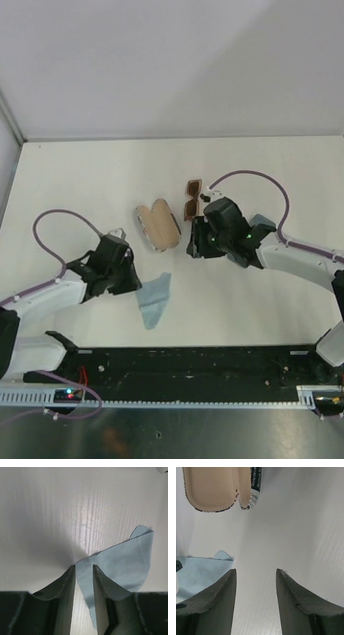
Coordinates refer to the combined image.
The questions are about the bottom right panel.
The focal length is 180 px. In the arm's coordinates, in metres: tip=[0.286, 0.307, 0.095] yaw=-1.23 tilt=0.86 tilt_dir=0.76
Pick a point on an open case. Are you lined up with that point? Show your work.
Open case: pixel (218, 474)
Going straight down, the gripper lands at: (282, 559)
Gap right in the picture: about -0.080 m
Gap up in the picture: about 0.106 m
Picture right, in the arm's axes = (cos(yaw), sin(yaw)) = (cos(-1.23), sin(-1.23)) = (0.334, -0.942)
Picture up, in the arm's axes = (-sin(yaw), cos(yaw)) = (0.942, 0.334)
Move = gap right * picture right + gap up * picture up = -0.080 * (0.334, -0.942) + 0.106 * (0.942, 0.334) = (0.073, 0.111) m
Goal = tip + move = (0.286, 0.307) + (0.073, 0.111) = (0.359, 0.418) m
Distance to move = sqrt(0.073^2 + 0.111^2) = 0.133 m
Lined up (within 0.02 m)? 0.133 >= 0.02, so no
